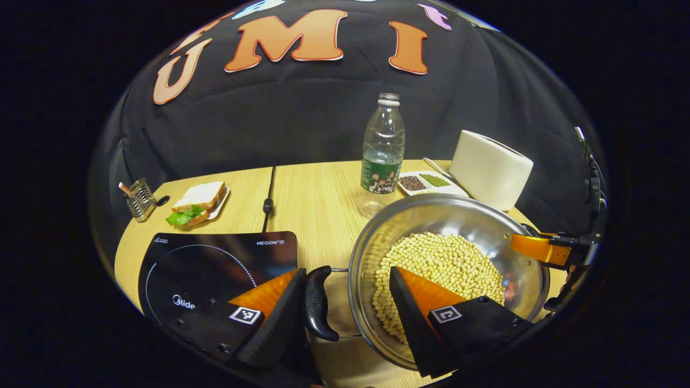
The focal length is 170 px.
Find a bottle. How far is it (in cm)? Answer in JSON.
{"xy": [383, 156], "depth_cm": 21.5}
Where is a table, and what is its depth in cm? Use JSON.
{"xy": [318, 205], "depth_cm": 31.6}
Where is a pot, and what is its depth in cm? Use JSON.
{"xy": [442, 207], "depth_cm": 21.4}
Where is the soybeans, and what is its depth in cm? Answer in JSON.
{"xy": [442, 258], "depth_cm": 18.9}
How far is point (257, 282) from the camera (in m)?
0.13
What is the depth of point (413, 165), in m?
0.48
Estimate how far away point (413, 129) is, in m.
0.55
